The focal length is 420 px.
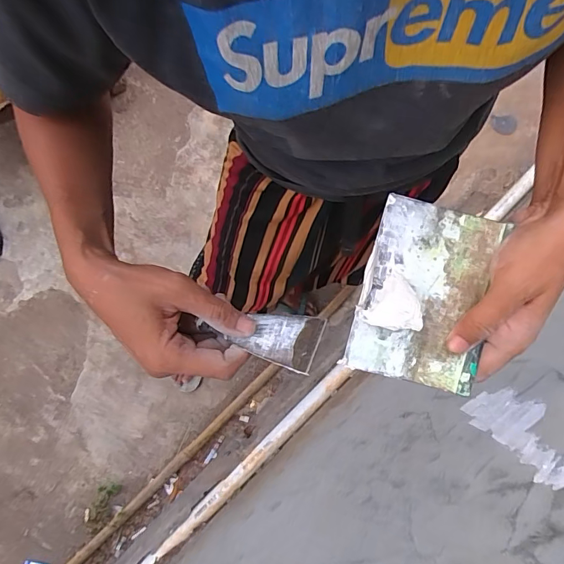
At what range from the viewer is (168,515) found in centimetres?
109.6

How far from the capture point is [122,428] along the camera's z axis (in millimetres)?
1199

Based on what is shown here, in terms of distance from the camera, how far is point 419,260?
27.9cm

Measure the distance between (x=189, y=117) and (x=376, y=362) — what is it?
1.404 meters

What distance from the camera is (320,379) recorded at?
120.7 cm

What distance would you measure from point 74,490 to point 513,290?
49.78 inches

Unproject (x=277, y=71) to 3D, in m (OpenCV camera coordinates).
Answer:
(-0.003, -0.125, 0.249)

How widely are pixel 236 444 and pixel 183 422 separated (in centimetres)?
16.8

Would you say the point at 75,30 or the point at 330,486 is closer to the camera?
the point at 75,30

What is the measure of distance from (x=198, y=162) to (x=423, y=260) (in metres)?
1.262

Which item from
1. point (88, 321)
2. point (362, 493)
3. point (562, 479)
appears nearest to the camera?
point (562, 479)

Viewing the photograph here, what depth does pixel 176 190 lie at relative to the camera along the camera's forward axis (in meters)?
1.384

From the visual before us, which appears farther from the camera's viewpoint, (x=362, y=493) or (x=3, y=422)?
(x=3, y=422)

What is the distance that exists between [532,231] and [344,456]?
500 millimetres

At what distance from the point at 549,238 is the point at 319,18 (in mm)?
182

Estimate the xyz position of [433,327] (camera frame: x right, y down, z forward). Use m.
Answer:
(0.103, 0.031, 0.285)

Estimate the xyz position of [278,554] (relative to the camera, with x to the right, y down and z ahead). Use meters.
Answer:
(-0.005, 0.348, 0.537)

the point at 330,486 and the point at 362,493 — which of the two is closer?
the point at 362,493

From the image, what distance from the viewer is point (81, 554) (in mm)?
1046

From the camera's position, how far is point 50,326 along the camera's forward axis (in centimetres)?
127.4

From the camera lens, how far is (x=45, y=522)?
1.126m

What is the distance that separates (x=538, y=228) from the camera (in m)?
0.257

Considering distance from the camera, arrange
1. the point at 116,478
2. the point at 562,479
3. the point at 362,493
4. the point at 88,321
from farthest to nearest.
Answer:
the point at 88,321 > the point at 116,478 > the point at 362,493 > the point at 562,479
